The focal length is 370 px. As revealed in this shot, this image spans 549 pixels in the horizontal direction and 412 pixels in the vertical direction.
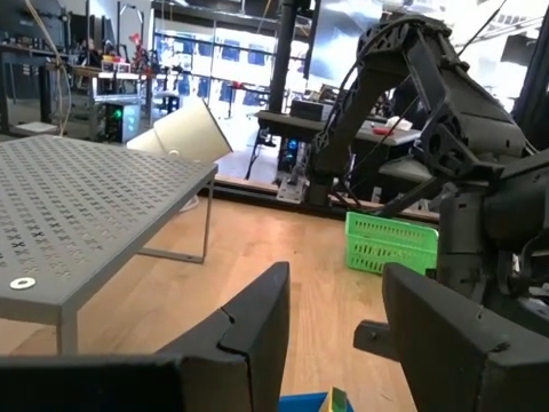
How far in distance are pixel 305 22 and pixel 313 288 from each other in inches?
37.89

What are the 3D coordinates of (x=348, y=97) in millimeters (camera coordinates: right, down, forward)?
(118, -172, 584)

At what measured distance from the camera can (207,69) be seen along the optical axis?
4152 mm

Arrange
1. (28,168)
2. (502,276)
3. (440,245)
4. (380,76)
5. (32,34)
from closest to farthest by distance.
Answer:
(502,276) < (440,245) < (28,168) < (380,76) < (32,34)

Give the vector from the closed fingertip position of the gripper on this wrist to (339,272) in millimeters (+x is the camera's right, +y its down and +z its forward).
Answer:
(76, 77, 424)

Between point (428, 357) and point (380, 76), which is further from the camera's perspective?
point (380, 76)

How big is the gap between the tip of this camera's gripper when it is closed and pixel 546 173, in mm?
187

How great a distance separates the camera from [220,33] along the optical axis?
4071mm

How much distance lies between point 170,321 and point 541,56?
28.98 inches

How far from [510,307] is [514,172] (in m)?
0.091

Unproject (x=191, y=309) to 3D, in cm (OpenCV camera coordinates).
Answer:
(-8.9, 11.3, 41.0)

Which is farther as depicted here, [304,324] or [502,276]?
[304,324]

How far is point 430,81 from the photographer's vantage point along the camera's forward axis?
1.121ft

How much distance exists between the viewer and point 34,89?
4156 mm

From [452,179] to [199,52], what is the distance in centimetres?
430.6

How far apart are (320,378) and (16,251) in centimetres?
25.6

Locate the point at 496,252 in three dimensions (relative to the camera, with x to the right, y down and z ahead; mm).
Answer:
(162, 34, 257)

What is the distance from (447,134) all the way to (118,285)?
1.246 feet

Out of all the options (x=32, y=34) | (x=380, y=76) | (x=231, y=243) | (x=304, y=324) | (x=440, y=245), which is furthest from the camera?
(x=32, y=34)

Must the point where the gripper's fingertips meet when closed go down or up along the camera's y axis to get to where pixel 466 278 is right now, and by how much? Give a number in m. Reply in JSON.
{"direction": "down", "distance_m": 0.032}

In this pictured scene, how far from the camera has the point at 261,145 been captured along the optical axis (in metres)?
1.294

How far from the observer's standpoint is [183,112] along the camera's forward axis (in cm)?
62.7

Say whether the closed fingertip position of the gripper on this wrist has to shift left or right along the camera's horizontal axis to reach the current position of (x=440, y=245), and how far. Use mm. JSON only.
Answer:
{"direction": "right", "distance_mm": 111}

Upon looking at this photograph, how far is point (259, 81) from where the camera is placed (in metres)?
4.053

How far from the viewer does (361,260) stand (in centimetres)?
54.3

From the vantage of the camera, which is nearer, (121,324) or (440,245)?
(440,245)

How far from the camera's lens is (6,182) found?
0.307 meters
